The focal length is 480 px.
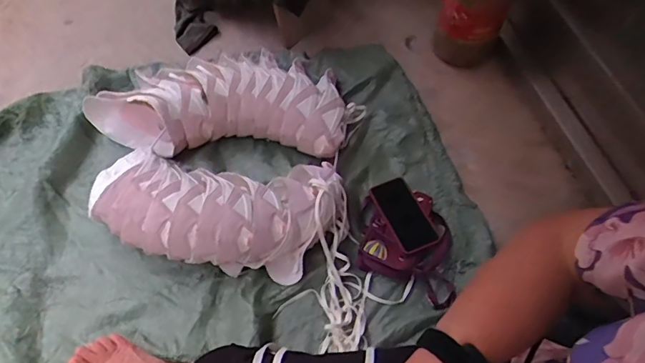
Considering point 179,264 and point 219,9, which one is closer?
point 179,264

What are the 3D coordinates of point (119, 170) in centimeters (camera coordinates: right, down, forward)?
(-44.0, -2.4, 103.5)

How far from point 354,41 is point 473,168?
0.587m

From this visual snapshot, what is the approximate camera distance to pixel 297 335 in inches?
34.61

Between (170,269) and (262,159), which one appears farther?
(262,159)

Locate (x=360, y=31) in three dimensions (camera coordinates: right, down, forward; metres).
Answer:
(0.109, -0.438, 1.388)

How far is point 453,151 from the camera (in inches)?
41.80

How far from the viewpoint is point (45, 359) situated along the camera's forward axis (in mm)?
852

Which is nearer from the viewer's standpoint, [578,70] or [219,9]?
[578,70]

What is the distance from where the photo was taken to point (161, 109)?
3.201 ft

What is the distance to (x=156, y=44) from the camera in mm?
1289

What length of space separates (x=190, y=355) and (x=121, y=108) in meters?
0.544

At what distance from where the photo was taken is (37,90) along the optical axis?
1.200 m

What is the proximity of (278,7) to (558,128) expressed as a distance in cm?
71.4

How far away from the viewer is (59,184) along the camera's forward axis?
102.5 centimetres

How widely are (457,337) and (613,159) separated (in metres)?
0.845

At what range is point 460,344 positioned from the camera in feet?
1.256

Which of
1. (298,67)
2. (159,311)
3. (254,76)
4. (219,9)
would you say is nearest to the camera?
(159,311)

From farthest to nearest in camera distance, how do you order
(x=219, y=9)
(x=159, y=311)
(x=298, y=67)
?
(x=219, y=9)
(x=298, y=67)
(x=159, y=311)

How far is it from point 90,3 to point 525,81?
1.219 metres

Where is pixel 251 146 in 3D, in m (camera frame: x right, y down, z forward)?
(-0.162, -0.081, 1.087)

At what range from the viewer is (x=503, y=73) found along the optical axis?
1.222 meters

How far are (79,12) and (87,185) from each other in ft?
1.992
